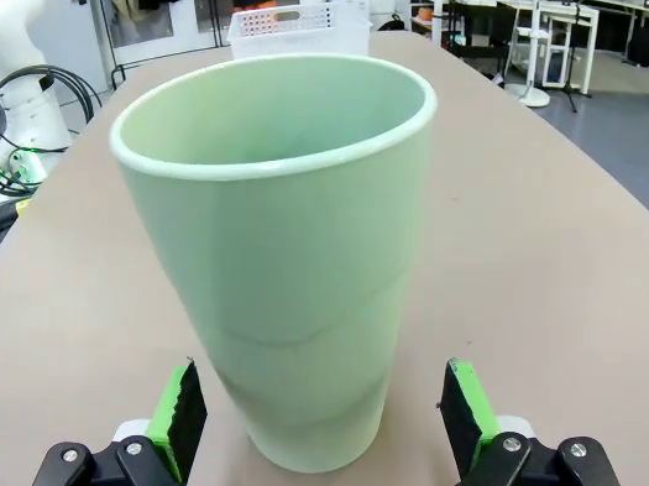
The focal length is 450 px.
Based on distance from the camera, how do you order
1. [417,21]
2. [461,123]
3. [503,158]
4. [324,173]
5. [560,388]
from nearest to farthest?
[324,173] → [560,388] → [503,158] → [461,123] → [417,21]

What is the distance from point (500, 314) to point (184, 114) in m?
0.210

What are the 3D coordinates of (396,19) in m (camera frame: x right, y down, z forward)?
(0.594, -1.857, 3.374)

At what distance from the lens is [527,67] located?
292.1 cm

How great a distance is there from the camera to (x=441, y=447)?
0.629 feet

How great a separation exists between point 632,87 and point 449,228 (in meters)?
4.113

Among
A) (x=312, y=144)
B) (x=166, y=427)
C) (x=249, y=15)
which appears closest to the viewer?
(x=166, y=427)

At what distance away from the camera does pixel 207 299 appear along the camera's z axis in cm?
11.1

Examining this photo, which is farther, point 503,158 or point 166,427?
point 503,158

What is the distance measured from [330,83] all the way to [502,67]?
3.020m

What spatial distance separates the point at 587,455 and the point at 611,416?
0.143 m

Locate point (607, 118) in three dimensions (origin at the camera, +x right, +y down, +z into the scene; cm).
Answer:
(194.2, -85.8, 256.7)

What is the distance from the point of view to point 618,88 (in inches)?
121.84

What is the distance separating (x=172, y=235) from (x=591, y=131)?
9.651ft

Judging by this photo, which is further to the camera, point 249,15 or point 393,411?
point 249,15

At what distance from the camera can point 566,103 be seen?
2.755 meters

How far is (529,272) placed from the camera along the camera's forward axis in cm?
28.1

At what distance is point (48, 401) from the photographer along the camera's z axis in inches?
8.57

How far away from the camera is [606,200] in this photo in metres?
0.344

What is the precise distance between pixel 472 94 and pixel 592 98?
308.8 centimetres

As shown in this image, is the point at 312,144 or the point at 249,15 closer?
the point at 312,144

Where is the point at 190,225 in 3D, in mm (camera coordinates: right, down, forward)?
(-29, -4, 94)

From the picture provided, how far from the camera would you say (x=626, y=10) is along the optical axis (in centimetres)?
345.9
